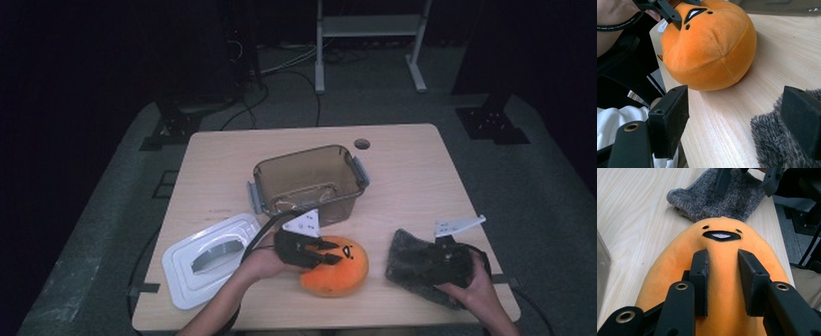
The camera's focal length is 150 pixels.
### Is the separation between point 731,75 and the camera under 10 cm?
No.

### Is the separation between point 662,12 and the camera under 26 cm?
Yes.

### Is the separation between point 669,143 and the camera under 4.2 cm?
No.

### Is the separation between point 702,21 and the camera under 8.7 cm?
No.

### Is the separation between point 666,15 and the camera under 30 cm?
Yes.

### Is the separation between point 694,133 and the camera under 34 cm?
Yes.

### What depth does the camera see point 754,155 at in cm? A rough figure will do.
14 cm.

